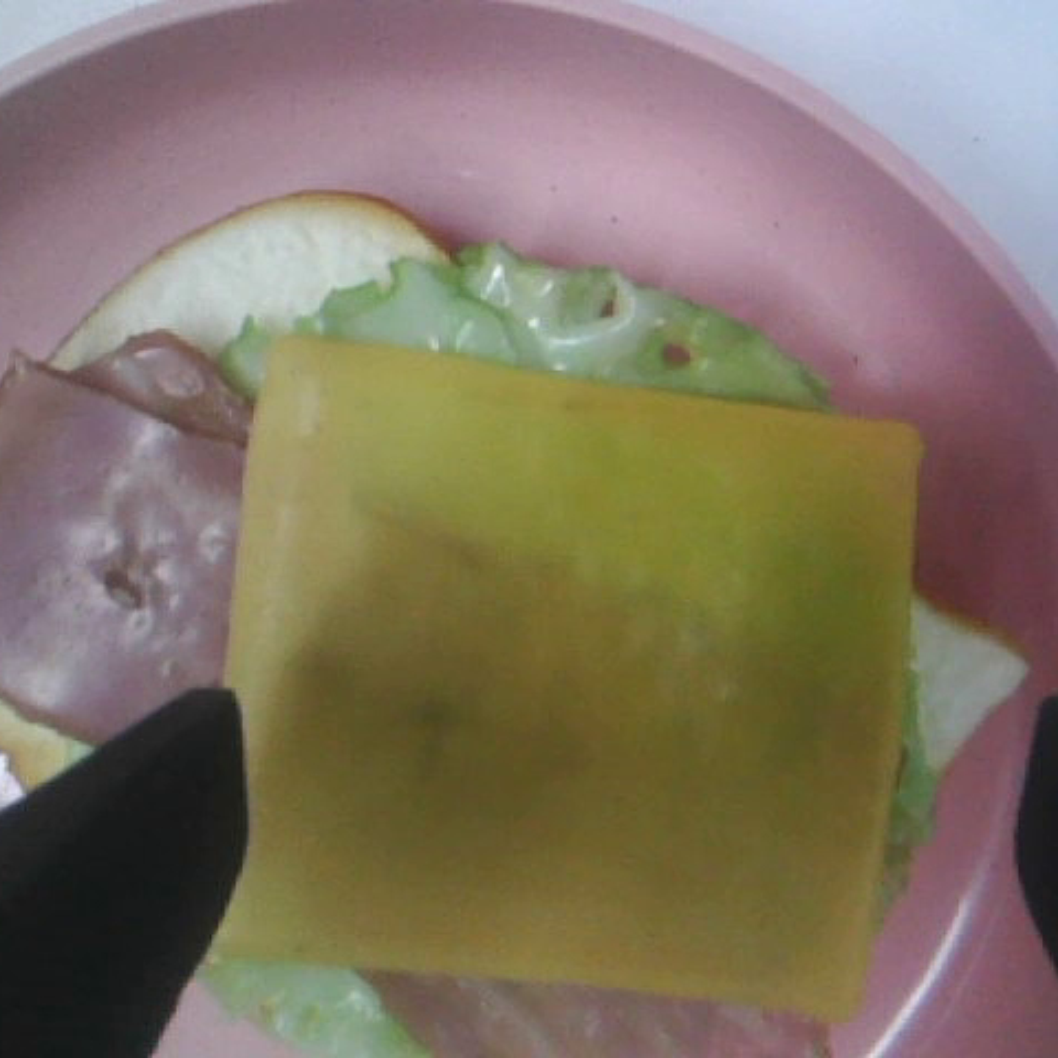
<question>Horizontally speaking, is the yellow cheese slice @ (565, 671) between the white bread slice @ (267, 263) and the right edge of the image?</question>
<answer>yes</answer>
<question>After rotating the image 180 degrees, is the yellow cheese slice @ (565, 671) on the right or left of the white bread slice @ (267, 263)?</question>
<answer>left</answer>
